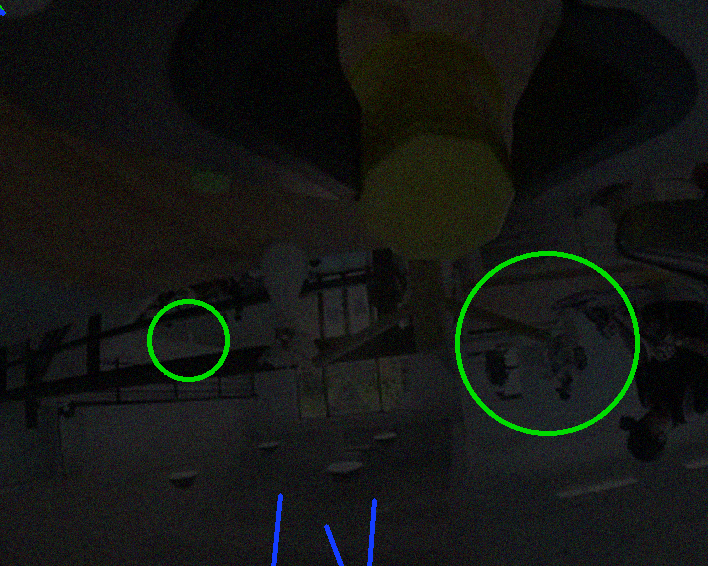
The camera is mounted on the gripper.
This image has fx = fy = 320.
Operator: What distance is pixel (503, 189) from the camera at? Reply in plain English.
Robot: Pixel (503, 189) is at a depth of 0.1 metres.
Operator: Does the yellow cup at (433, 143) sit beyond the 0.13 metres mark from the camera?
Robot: no
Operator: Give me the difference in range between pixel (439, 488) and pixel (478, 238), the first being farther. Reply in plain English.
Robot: The offset in depth of pixel (439, 488) relative to pixel (478, 238) is 5.0 metres.
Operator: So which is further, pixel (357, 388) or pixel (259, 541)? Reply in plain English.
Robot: Looking at pixel (357, 388) and pixel (259, 541), the one further back is pixel (357, 388).
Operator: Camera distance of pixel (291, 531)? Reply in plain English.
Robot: Relative to the camera, pixel (291, 531) sits at a depth of 4.7 metres.
